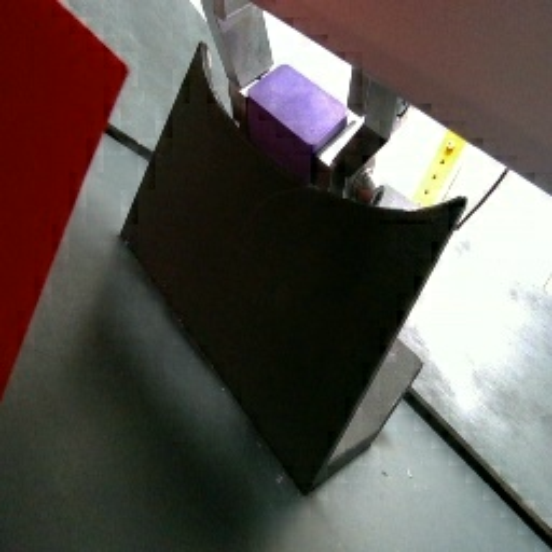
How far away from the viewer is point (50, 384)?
2.64 inches

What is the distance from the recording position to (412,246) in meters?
0.091

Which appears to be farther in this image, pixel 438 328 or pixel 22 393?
pixel 438 328

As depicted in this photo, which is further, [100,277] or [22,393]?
[100,277]

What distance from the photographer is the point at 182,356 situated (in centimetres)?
10.9

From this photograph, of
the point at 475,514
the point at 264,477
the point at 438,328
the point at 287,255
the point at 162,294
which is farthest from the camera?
the point at 438,328

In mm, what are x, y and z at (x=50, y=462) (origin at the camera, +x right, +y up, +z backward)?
(-36, -23, -55)

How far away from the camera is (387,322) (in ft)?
0.303

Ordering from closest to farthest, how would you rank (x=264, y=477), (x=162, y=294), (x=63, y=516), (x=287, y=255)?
(x=63, y=516) → (x=264, y=477) → (x=287, y=255) → (x=162, y=294)

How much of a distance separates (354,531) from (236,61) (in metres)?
0.122

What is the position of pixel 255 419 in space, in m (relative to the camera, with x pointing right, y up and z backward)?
(-0.004, -0.034, -0.107)

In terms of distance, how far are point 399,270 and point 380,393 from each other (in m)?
0.090

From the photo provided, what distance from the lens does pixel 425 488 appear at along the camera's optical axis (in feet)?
0.526

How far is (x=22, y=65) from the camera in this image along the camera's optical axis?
38 mm

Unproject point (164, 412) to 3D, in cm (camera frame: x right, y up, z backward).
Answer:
(-2.6, -2.5, -8.3)

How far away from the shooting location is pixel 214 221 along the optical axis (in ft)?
0.420

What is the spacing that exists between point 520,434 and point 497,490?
0.146 ft

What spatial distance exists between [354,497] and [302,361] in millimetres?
40

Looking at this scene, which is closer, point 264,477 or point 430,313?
point 264,477

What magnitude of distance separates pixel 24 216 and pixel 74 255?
77mm

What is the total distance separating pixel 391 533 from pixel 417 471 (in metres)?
0.075

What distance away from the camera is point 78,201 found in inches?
6.01

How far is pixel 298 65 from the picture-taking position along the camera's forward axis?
66.7cm
